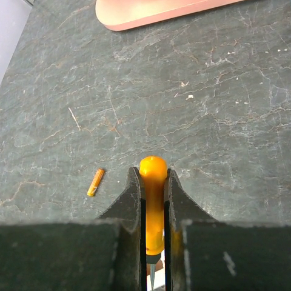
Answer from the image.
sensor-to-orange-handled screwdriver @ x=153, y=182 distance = 12.7 cm.
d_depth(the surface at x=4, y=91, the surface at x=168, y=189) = 53.0 cm.
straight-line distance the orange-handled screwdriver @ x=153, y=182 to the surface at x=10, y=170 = 48.0 cm.
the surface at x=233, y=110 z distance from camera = 27.7 cm.
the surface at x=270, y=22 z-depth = 28.5 cm.
